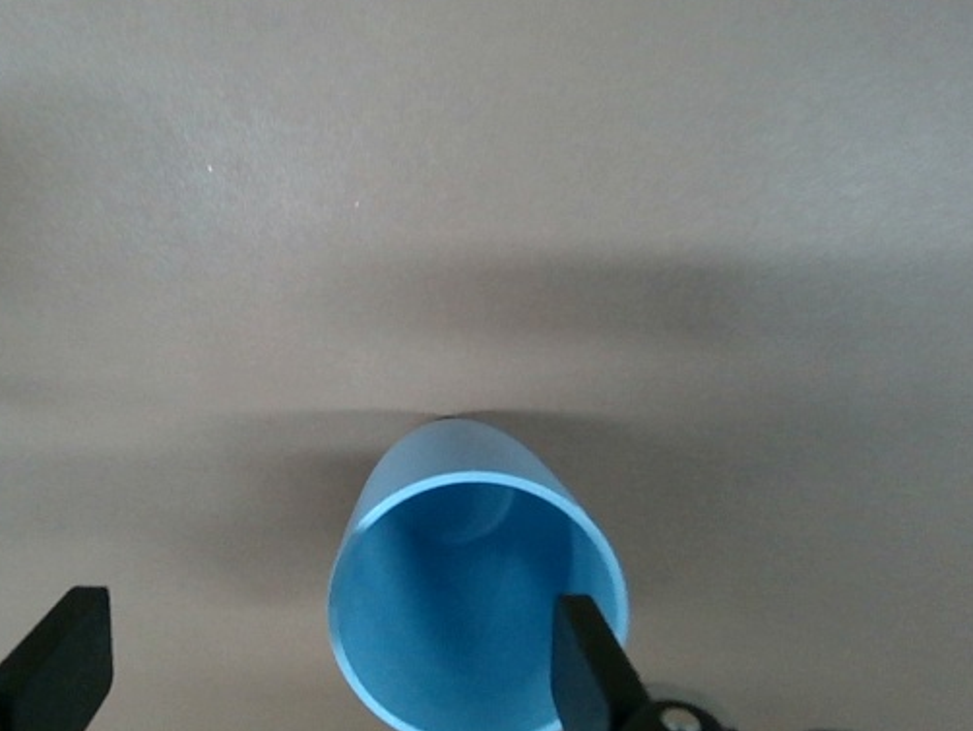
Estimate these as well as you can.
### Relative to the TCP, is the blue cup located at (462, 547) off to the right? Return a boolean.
true

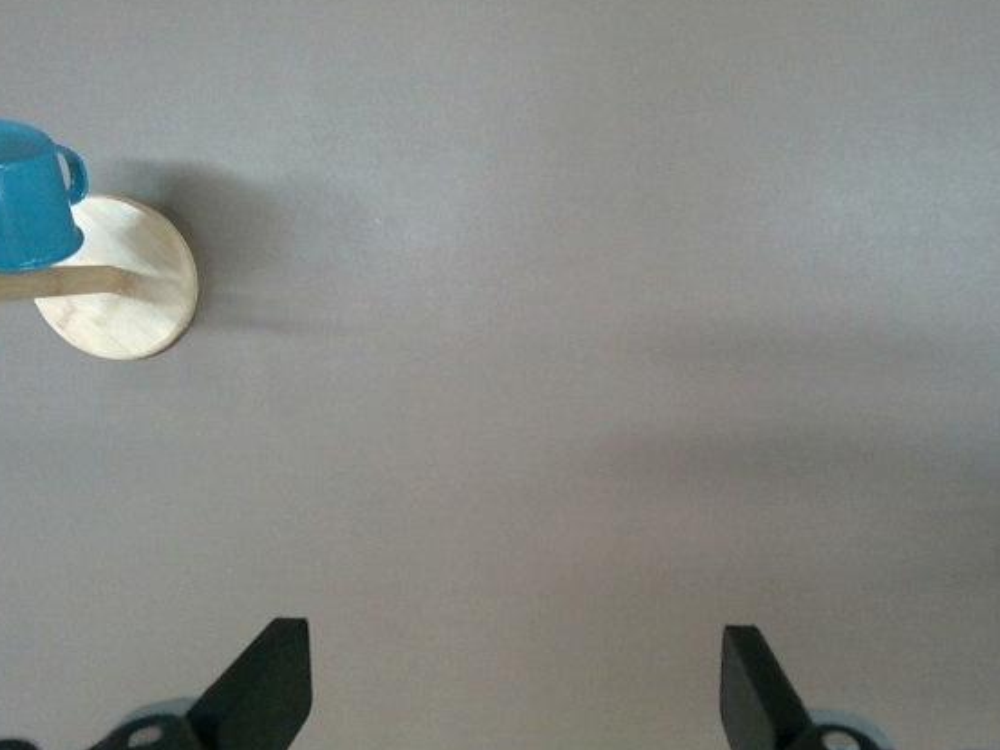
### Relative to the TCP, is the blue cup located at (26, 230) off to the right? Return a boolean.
false

